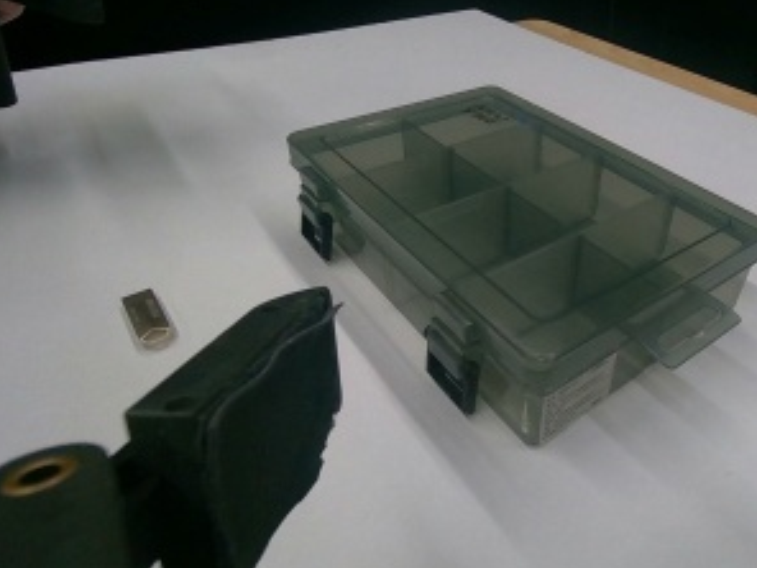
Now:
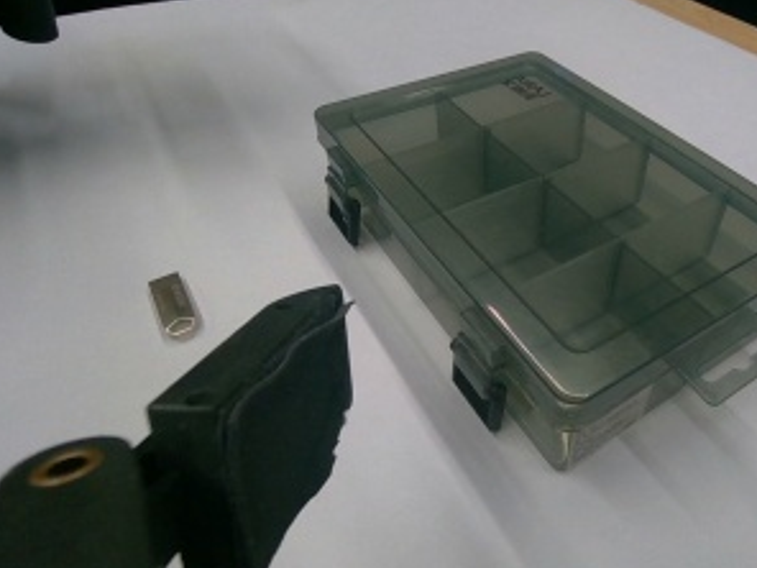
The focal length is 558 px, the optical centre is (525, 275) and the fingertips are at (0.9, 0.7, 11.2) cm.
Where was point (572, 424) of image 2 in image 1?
[541, 387]
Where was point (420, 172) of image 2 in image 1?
[391, 184]
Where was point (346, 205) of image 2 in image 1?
[319, 219]
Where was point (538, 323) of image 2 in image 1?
[507, 301]
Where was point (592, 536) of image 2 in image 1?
[567, 502]
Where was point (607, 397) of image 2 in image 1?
[573, 360]
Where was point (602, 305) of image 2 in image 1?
[565, 285]
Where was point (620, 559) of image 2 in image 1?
[595, 521]
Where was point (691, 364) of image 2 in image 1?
[649, 333]
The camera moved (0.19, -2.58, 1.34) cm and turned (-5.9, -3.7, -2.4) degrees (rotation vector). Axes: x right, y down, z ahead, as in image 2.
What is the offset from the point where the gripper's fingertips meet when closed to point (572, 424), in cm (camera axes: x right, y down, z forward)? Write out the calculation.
In image 1: (541, 387)
Lens distortion: small
Corrected for the turn = (541, 387) rotated by (5.9, 3.7, 2.4) degrees = (573, 330)
Parallax in y = 330 - 424 = -94 px
Pixels from centre = 330 - 275 = 55 px
Depth = (focal length × move down - pixels from centre × move ahead) / parallax = (558 × (-2.58) - 55 × 1.34) / (-94) = (-1439.64 - 73.7) / (-94) = -1513.34 / (-94) = 16.1 cm
Right of the camera = (x - centre x) × depth / focal length = (572 - 525) × 16.1 / 558 = 1.4 cm
Down from the camera = (y - centre y) × depth / focal length = (424 - 275) × 16.1 / 558 = 4.3 cm
Offset = (right, down, depth) - fingertips = (1.4, 4.3, 16.1) - (0.9, 0.7, 11.2) = (0.5, 3.6, 4.9) cm
Is that point where the fingertips would close? no
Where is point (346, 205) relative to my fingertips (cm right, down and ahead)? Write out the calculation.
In image 1: (319, 219)
Lens distortion: small
Corrected for the turn = (319, 219) rotated by (5.9, 3.7, 2.4) degrees = (360, 154)
Parallax in y = 154 - 205 = -51 px
Pixels from centre = 154 - 275 = -121 px
Depth = (focal length × move down - pixels from centre × move ahead) / parallax = (558 × (-2.58) - (-121) × 1.34) / (-51) = (-1439.64 - (-162.14)) / (-51) = -1277.5 / (-51) = 25.0 cm
Right of the camera = (x - centre x) × depth / focal length = (346 - 525) × 25.0 / 558 = -8.0 cm
Down from the camera = (y - centre y) × depth / focal length = (205 - 275) × 25.0 / 558 = -3.1 cm
Offset = (right, down, depth) - fingertips = (-8.0, -3.1, 25.0) - (0.9, 0.7, 11.2) = (-8.9, -3.8, 13.8) cm
Is that point where the fingertips would close? no
